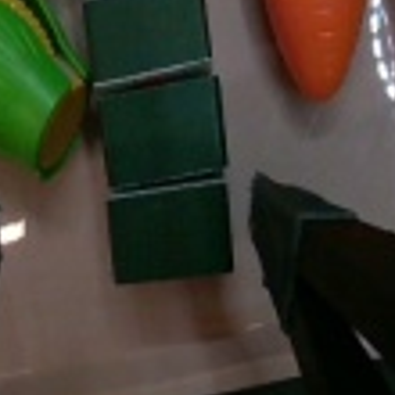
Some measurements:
Prompt: In terms of distance from the camera, does pixel (73, 185) exceed pixel (55, 84)? Answer yes or no.
Response: Yes.

Prompt: Give me the range from the camera to the salmon-pink tray located at (23, 292). (in cm) Answer in a sentence.
Response: The salmon-pink tray located at (23, 292) sits 21.3 centimetres from the camera.

Prompt: From this vantage point, how far off is pixel (166, 134) in cm? Answer in a sentence.
Response: Pixel (166, 134) lies at roughly 17.5 centimetres from the camera.

Prompt: How far does pixel (371, 91) lie from the point of view of this shot in cm? Answer in a sentence.
Response: Pixel (371, 91) appears at a camera distance of 20.8 centimetres.

Prompt: Estimate depth: pixel (91, 217). (in cm) Answer in a sentence.
Response: The estimated depth of pixel (91, 217) from the camera is 21.2 centimetres.

Prompt: Give an estimate of the distance between pixel (73, 185) and the salmon-pink tray located at (23, 292). (in cm) Answer in a sentence.
Response: The 3D distance between pixel (73, 185) and the salmon-pink tray located at (23, 292) comes to 3.7 centimetres.

Prompt: how far away is pixel (99, 310) from the camera in this shot
(in cm) Answer in a sentence.
Response: Pixel (99, 310) lies at roughly 21.3 centimetres from the camera.

